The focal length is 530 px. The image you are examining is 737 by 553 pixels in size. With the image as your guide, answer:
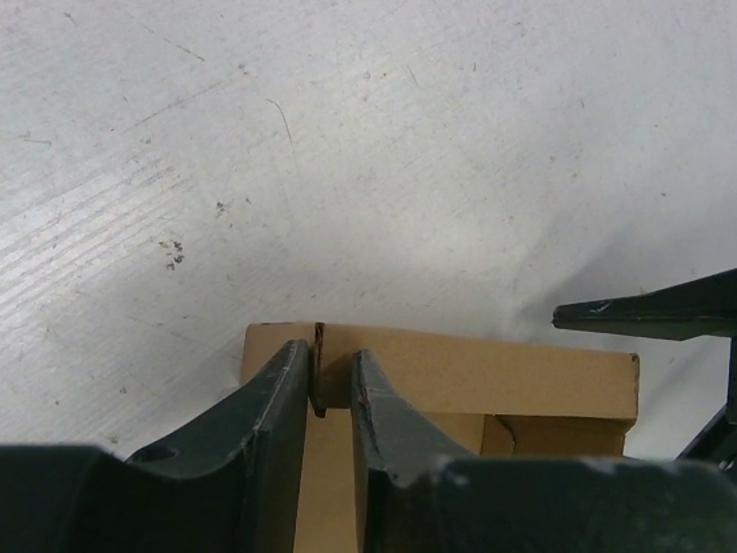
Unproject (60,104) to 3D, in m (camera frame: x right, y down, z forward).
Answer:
(-0.112, -0.063, 0.187)

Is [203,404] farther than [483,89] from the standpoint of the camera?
No

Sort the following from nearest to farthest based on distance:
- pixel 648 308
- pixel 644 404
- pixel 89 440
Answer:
pixel 89 440 → pixel 648 308 → pixel 644 404

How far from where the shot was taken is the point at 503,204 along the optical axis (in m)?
0.27

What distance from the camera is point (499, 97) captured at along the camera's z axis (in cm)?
27.0

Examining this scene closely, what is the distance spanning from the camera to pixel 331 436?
0.23 metres

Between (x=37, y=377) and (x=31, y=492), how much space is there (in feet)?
0.60

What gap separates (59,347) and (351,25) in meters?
0.18

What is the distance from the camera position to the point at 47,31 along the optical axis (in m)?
0.18

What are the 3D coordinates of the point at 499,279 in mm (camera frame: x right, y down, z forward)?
(66, 2, 271)

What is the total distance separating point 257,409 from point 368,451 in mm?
26

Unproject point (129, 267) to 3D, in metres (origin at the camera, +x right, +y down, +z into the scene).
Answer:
(-0.091, -0.004, 0.197)

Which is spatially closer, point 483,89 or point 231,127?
point 231,127

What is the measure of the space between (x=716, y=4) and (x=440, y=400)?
333mm

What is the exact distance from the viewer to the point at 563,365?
186 mm

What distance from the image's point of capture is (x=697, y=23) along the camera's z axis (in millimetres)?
332

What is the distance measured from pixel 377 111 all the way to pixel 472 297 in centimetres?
10.1

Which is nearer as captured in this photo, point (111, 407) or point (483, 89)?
point (111, 407)

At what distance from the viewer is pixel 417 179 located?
0.25 m

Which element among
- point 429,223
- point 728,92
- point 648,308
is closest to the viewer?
point 648,308

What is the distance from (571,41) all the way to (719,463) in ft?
0.94

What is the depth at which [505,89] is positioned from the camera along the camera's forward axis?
10.69 inches

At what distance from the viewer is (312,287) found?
0.23 metres
